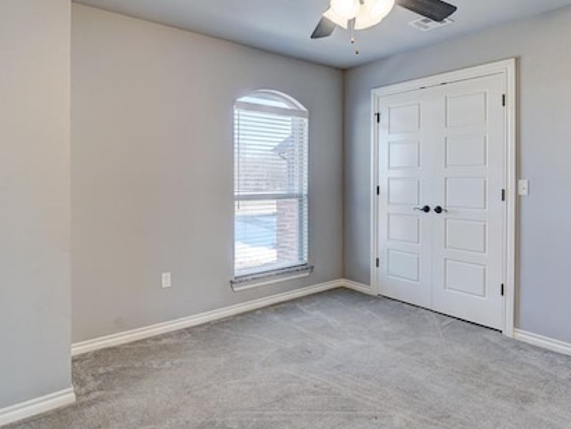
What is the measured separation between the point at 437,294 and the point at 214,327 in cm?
196

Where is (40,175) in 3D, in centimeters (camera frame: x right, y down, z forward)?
(-127, -21, 218)

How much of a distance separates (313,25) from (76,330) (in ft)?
9.15

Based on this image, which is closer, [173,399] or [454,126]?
[173,399]

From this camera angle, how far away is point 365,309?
3884 millimetres

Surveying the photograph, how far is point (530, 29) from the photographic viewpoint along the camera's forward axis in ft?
9.65

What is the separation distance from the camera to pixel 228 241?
371cm

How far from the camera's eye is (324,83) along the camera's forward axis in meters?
4.32

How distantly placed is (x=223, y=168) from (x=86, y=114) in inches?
45.1

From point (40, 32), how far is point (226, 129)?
1663 millimetres

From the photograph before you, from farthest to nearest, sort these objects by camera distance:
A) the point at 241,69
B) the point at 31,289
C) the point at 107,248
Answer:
the point at 241,69 → the point at 107,248 → the point at 31,289

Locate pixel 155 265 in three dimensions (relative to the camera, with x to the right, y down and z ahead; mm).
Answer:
(-1009, 384, 3311)

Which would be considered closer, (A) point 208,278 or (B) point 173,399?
(B) point 173,399

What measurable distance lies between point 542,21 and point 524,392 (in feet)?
8.10

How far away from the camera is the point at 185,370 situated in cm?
271

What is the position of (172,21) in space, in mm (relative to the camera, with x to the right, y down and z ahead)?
(-862, -1469, 3093)

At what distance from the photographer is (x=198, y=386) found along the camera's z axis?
2.50 m

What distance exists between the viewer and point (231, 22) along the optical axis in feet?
10.2

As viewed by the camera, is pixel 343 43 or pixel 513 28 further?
pixel 343 43

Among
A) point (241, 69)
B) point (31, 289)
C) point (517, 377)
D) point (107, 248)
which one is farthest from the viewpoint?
point (241, 69)

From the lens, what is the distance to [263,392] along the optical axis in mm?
2437

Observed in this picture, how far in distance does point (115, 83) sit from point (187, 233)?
1.27 meters

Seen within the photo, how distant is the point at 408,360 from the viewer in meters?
2.84
